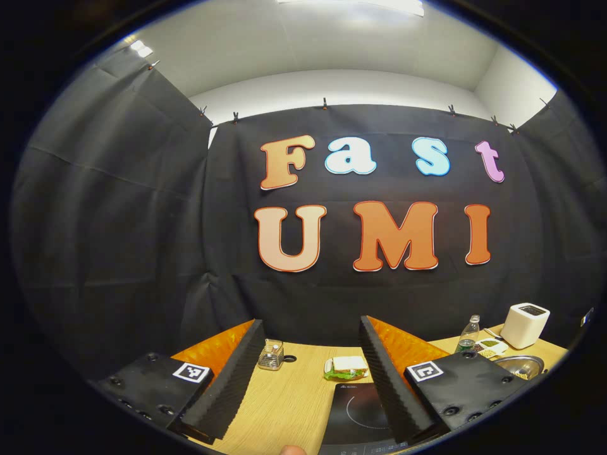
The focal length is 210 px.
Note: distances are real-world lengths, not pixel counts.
**Question:** Length of the straight line joining the point at (312, 157) and the point at (336, 92)? A rough figure will do. Answer in a sentence.
**Answer:** My estimate is 183 cm.

**Question:** Looking at this photo, is the point at (264, 89) or the point at (150, 261) farther from where the picture was taken? Answer in a sentence.
**Answer:** I think the point at (264, 89).

**Question:** Please estimate how far the point at (315, 309) lies from the point at (264, 89). A rough figure will do. Tell me briefly.
**Answer:** Close to 326 cm.

**Question:** How much farther away does the point at (336, 92) sit than the point at (315, 309)? A rough figure will do. Answer in a sentence.
**Answer:** It's 116 cm farther away.

**Question:** What's the z-distance of the point at (313, 353) from the camera? A rough figure will do. Tell me briefly.
**Answer:** 65 cm, roughly.

**Question:** Which would the camera see as farther away: the point at (218, 145) or the point at (312, 157)? Answer in a sentence.
**Answer:** The point at (218, 145) is the farther one.

